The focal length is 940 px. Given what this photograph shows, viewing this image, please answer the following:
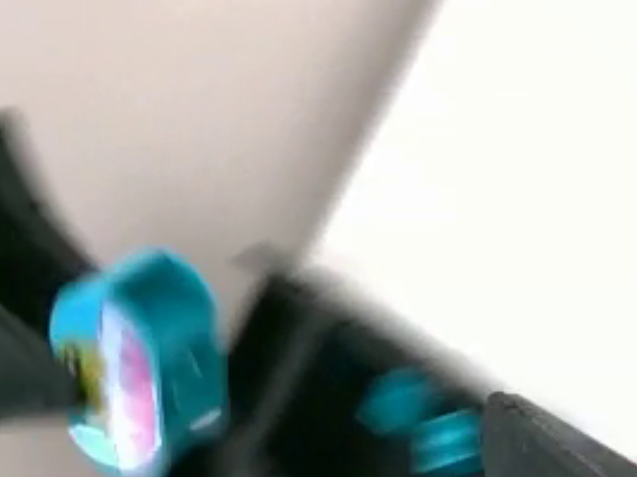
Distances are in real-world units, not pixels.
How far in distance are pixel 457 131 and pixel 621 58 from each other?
13.8 cm

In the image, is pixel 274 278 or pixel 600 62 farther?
pixel 274 278

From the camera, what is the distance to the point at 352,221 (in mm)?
756

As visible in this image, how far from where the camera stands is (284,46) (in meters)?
0.824

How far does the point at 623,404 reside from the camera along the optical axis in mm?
482

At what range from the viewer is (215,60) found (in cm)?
79.8

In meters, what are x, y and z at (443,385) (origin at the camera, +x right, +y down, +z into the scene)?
(0.076, 0.091, 0.578)

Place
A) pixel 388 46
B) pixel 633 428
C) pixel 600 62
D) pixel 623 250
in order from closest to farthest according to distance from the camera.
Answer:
pixel 633 428
pixel 623 250
pixel 600 62
pixel 388 46

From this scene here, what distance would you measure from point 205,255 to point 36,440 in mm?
222

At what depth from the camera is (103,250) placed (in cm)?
79.0

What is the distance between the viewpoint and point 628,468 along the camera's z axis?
11.0cm

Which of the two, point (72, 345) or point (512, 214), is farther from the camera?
point (512, 214)

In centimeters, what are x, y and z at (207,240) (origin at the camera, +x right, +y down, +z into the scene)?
(-9.9, 0.3, 83.0)

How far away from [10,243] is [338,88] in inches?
21.73

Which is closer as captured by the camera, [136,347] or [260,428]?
[136,347]

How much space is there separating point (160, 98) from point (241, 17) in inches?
3.86

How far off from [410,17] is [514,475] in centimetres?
77.9

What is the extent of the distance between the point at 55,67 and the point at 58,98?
0.96 inches

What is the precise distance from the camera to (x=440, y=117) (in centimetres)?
71.6

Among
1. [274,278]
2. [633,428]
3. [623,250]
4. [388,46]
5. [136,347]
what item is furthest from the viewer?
[388,46]

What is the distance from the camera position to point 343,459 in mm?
639

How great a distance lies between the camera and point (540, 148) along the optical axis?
2.010 feet

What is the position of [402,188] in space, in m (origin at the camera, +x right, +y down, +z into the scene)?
(0.063, -0.037, 0.718)
